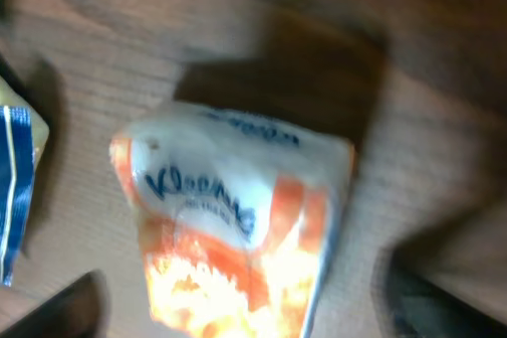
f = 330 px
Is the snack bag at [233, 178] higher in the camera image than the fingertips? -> yes
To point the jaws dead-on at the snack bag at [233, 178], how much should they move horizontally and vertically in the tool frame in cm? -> right: 0.1 cm, up: 4.1 cm
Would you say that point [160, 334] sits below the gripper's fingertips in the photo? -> yes
